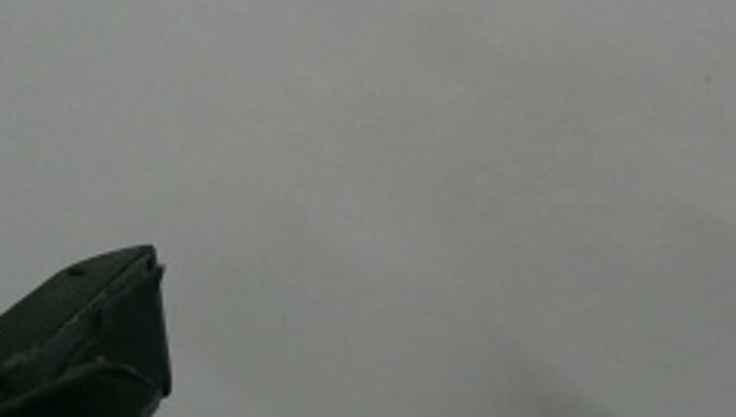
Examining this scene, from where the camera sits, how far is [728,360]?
13.9cm

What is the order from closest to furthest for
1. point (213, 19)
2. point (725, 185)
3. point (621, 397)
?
point (621, 397) → point (725, 185) → point (213, 19)

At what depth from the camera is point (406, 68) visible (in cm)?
19.1

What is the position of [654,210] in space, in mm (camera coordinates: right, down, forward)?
(70, 0, 159)

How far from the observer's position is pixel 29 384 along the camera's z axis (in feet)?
0.214

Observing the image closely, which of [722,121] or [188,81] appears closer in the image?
[722,121]

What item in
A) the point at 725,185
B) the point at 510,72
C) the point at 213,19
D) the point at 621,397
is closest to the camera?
the point at 621,397

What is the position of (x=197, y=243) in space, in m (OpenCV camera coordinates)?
(-0.043, 0.009, 0.174)

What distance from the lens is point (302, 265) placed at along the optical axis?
0.545ft

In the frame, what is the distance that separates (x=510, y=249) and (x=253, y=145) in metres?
0.076

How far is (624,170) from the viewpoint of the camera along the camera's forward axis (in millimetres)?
166

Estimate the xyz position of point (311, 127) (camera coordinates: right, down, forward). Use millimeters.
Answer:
(-15, -22, 186)

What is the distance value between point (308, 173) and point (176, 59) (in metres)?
0.060

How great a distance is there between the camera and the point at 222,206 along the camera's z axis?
178mm

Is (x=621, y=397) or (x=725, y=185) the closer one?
(x=621, y=397)

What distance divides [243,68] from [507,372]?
0.379 feet

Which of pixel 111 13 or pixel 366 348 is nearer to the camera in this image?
pixel 366 348

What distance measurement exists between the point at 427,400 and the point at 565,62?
0.330ft

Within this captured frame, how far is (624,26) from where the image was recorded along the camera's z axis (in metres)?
0.187

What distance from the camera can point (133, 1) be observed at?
220mm

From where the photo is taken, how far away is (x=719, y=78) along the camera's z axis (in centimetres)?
17.5

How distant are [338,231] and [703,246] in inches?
3.48
